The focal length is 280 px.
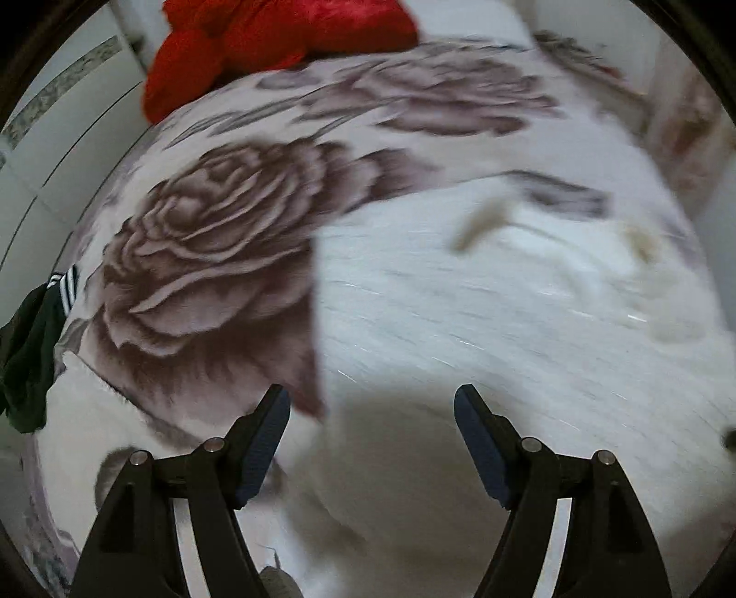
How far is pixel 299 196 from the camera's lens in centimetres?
28.5

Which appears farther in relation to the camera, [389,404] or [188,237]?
[188,237]

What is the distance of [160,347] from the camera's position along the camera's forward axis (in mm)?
232

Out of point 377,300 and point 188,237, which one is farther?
point 188,237

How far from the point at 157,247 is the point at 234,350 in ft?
0.701

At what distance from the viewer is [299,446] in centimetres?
18.6

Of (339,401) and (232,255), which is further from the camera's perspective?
(232,255)

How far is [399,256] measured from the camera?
23.9 cm

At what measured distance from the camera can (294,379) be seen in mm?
207

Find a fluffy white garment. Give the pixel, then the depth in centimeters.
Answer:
[506, 322], 20.1 centimeters

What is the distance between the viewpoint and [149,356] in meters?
0.229

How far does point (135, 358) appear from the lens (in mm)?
229

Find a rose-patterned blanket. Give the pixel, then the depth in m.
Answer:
(207, 258), 0.269 m

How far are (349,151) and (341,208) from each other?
0.103 meters

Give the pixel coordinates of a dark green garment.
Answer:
[28,359]

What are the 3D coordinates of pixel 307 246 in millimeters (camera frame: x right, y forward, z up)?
(-54, 255, 64)

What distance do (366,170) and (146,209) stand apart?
0.361 meters

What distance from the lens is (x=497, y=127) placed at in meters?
0.301

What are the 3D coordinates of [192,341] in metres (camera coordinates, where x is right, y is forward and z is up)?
(-0.162, 0.231, -0.024)

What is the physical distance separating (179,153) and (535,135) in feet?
2.014
